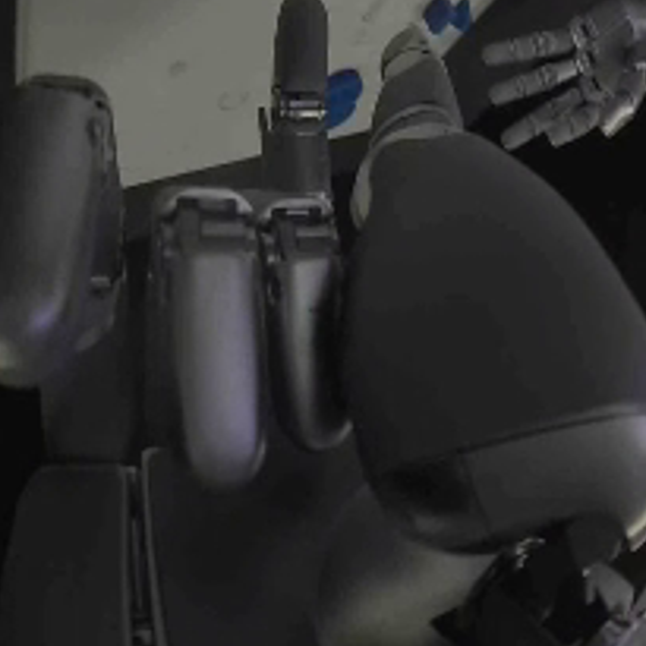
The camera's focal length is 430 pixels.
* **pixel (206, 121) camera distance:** 27.4 cm.
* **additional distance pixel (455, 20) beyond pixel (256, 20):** 10.0 cm.
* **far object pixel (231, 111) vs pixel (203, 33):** Pixel (231, 111).
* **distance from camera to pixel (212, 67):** 21.3 cm.
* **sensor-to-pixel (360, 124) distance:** 43.2 cm.
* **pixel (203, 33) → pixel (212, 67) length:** 3.1 cm.
